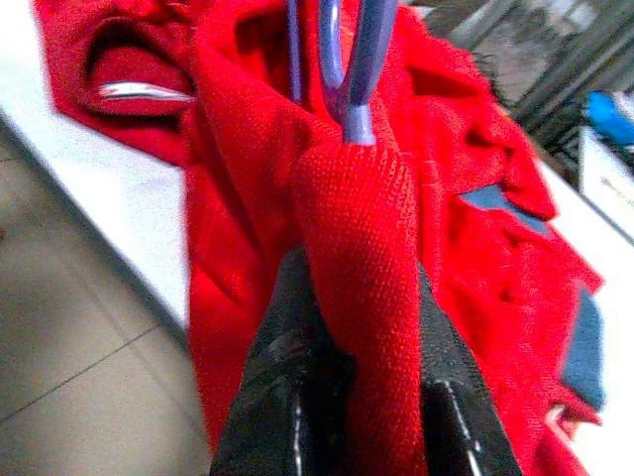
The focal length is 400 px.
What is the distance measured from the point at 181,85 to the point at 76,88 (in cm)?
5.3

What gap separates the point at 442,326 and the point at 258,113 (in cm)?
7.4

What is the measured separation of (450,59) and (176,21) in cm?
17.2

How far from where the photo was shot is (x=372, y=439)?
5.6cm

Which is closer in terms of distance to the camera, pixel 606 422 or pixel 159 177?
pixel 159 177

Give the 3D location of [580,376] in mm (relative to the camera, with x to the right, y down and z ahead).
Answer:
(187, 100, 282)

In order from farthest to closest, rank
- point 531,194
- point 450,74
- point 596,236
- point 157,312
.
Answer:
point 596,236
point 531,194
point 450,74
point 157,312

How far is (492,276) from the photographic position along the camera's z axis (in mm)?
173

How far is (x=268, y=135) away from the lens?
105 millimetres

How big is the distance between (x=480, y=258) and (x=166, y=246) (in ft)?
0.488

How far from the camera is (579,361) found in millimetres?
280

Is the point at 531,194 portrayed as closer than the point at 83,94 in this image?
No

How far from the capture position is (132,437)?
792mm

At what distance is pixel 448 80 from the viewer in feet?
0.839

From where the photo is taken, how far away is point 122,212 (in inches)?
7.88

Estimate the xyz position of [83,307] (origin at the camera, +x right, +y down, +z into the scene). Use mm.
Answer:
(-511, 161, 882)

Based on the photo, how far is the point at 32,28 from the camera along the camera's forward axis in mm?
249

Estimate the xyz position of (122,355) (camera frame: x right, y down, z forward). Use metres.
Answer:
(-0.417, 0.260, 0.866)

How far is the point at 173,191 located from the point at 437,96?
17.4 cm

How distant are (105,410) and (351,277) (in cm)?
92.2

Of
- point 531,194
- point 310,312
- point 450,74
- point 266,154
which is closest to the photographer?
point 310,312

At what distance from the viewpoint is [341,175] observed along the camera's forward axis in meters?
0.056

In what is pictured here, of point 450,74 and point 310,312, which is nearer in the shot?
point 310,312
